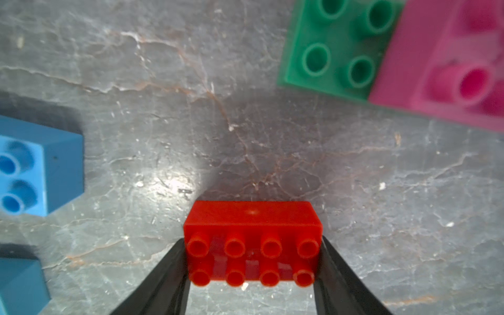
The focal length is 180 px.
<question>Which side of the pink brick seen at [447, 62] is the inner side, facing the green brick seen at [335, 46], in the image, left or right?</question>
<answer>Left</answer>
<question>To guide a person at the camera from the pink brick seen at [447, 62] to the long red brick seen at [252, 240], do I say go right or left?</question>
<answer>Left</answer>
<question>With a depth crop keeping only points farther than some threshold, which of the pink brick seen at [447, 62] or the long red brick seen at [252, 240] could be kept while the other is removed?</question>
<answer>The long red brick</answer>
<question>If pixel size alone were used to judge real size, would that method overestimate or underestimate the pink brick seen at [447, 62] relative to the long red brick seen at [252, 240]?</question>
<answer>Overestimate</answer>
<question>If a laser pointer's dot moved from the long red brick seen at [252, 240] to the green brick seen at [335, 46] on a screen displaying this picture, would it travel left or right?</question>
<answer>Right</answer>
